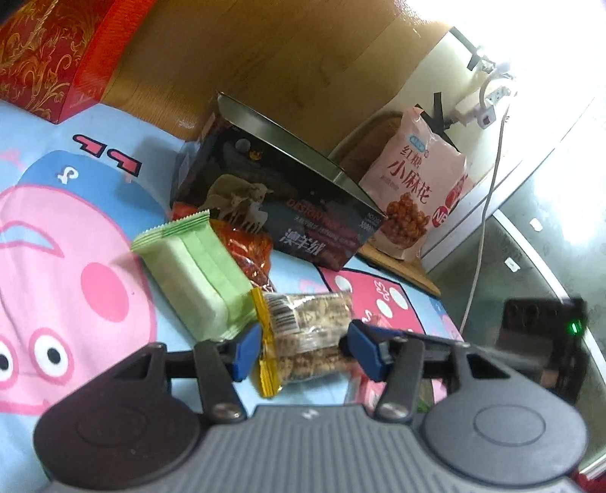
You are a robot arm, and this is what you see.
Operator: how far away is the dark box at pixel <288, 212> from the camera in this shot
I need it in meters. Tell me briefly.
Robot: About 0.241 metres.
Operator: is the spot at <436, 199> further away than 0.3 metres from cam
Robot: Yes
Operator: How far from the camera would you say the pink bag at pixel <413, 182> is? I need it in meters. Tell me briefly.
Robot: Approximately 0.432 metres.
